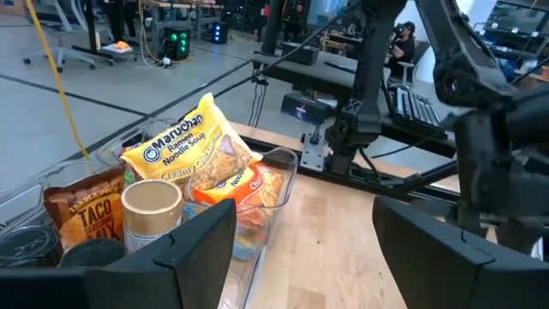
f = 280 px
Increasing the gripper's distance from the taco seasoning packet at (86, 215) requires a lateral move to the right.
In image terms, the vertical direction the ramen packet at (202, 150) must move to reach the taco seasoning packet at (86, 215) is down.
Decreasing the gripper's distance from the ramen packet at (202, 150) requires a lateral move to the left.
